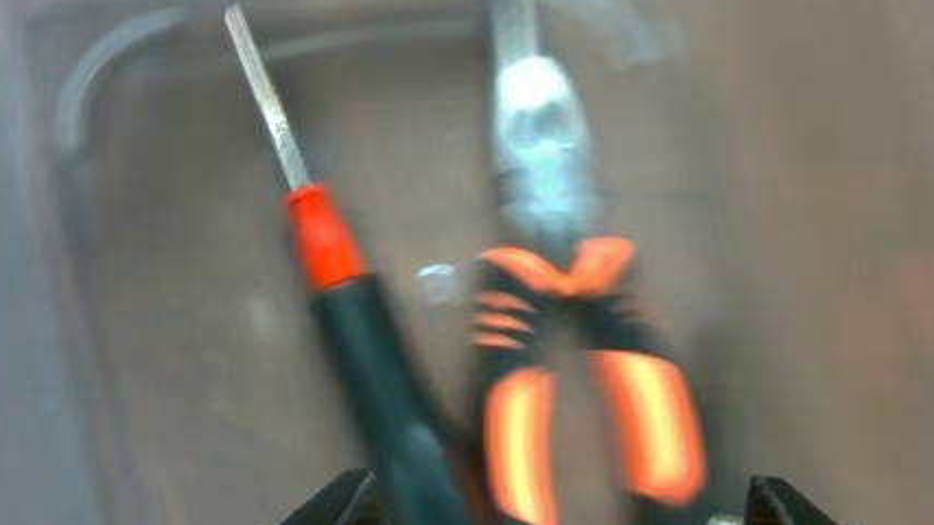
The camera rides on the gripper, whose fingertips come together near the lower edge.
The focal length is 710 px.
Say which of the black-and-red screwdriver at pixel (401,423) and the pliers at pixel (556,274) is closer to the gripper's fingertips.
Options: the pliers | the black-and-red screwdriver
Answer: the black-and-red screwdriver
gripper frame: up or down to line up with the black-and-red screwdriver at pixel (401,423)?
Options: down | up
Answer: down
